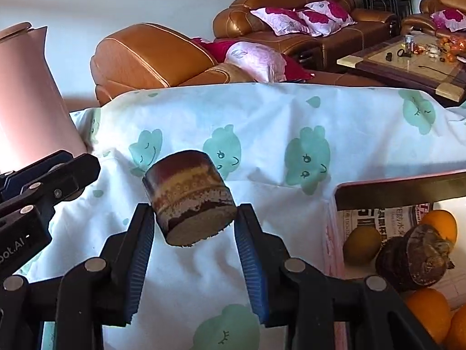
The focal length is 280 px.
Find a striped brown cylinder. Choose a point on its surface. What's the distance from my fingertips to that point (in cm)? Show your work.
Where the fingertips would meet: pixel (194, 216), depth ≈ 12.9 cm
Striped brown cylinder: pixel (189, 202), depth ≈ 10.2 cm
Ahead = object depth - fingertip depth = 10.2 - 12.9 = -2.7 cm
Right of the fingertips ≈ -0.2 cm
Down from the fingertips ≈ -1.3 cm
Total distance = √(ahead² + right² + down²) = √((-2.7)² + (-0.2)² + (-1.3)²) = 3.0 cm
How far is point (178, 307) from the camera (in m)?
0.166
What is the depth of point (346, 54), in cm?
209.1
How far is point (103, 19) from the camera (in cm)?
208.6
